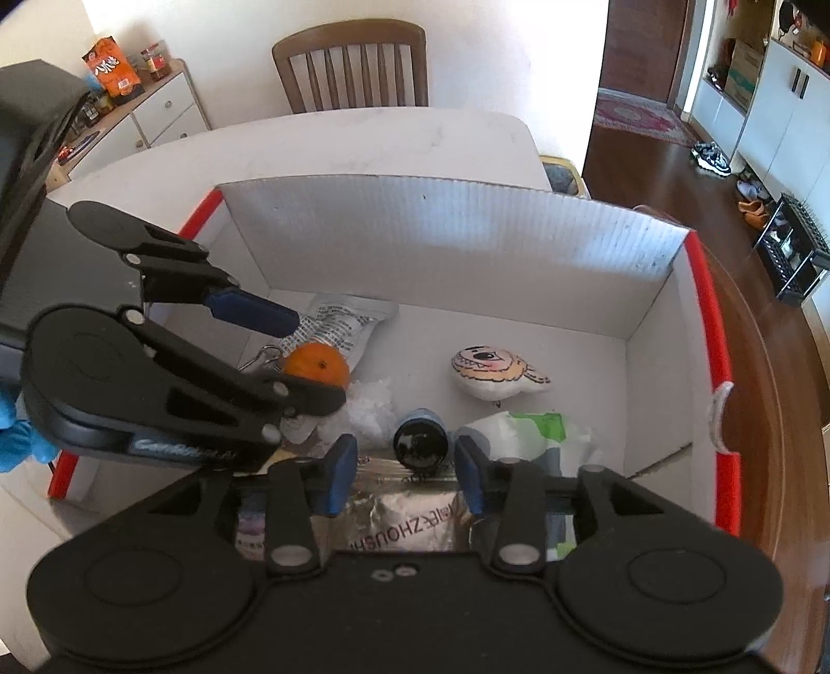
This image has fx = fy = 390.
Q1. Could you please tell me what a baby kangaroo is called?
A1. A joey

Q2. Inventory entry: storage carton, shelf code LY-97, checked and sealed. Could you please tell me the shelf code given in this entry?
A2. LY-97

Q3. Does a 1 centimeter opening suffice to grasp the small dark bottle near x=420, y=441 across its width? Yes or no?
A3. No

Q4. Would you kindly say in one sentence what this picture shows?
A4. Black grippers with blue tips are poised over an open white box of assorted small items on a table in a home.

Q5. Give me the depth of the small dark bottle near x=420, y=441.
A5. 16.0 centimeters

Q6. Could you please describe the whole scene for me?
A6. A white cardboard box with red edges sits on a pale table, holding a small orange ball-like object, a dark round-topped item, a cartoon-faced object and several wrappers and pouches. Black gripper jaws with blue tips reach over the box from the bottom and the left. Behind it are a wooden chair, a white cabinet with snacks on top, and a hallway with shoes on a dark wooden floor.

